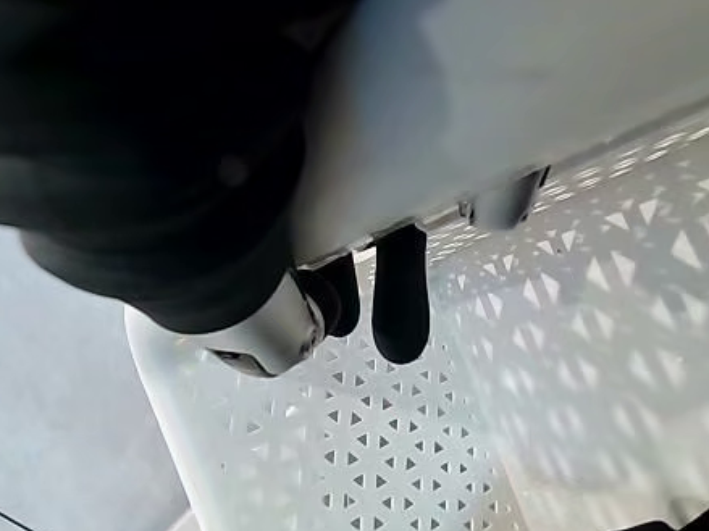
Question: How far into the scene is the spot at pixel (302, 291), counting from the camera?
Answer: 9.8cm

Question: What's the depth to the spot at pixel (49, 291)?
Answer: 63.3cm

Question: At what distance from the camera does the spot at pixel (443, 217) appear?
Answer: 12.1cm

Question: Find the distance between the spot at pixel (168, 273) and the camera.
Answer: 6.8cm

